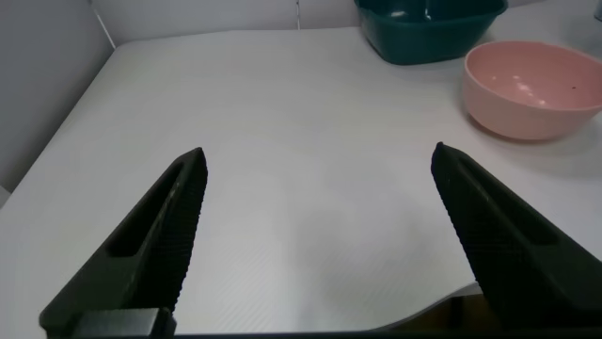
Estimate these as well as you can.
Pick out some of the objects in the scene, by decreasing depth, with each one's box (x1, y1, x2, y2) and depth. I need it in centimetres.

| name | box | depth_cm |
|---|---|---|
| teal plastic container | [355, 0, 508, 65] | 43.0 |
| pink bowl | [463, 41, 602, 140] | 39.7 |

